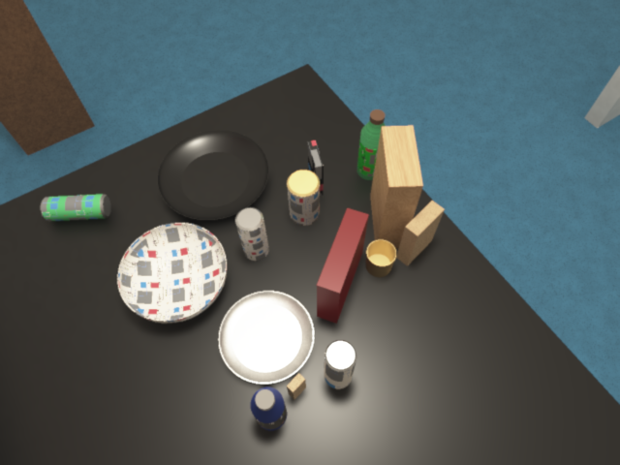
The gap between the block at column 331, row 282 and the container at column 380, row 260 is 0.4 inches.
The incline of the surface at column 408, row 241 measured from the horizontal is 90°.
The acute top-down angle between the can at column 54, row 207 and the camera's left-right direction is 3°.
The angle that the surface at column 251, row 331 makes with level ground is 0°.
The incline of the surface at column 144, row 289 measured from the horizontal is 28°.
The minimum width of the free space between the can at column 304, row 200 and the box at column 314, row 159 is 0.7 inches.
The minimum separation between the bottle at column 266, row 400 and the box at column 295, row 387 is 0.7 inches.
